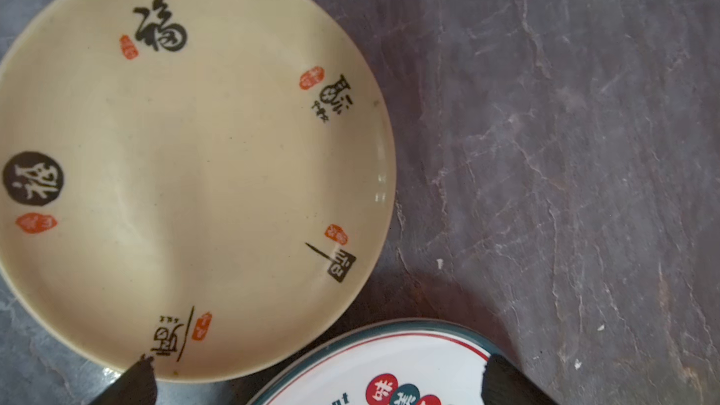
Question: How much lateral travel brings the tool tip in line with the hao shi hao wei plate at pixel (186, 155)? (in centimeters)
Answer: left 5.7

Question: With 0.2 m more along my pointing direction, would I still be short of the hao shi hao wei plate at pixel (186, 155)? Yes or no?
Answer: No

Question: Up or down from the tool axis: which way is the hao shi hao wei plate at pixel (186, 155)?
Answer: up

